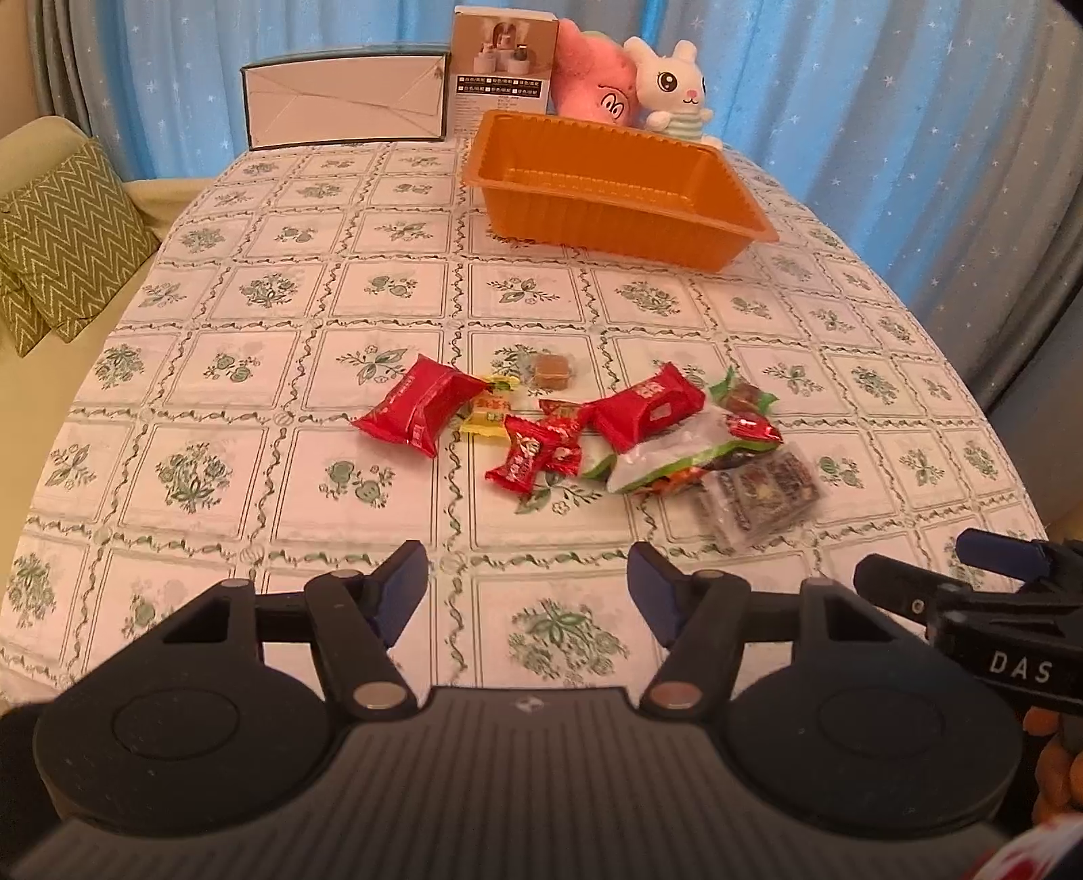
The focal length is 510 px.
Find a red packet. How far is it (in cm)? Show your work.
Position in the image: (415, 411)
Edge pixels: (390, 442), (448, 366)
Span in the image = sqrt((448 - 390)^2 + (442 - 366)^2) = 96 px
Actual span ≈ 5.3 cm
Depth = focal length * actual span / span in the image = 510 * 5.3 / 96 = 28.2 cm
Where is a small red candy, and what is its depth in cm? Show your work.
Position in the image: (532, 450)
Edge pixels: (504, 487), (536, 422)
Span in the image = sqrt((536 - 504)^2 + (487 - 422)^2) = 72 px
Actual span ≈ 3.8 cm
Depth = focal length * actual span / span in the image = 510 * 3.8 / 72 = 26.9 cm
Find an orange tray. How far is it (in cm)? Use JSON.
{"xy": [581, 209], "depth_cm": 38.5}
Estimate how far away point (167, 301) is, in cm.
33.2
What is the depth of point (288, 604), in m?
0.08
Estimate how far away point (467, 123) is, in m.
0.59
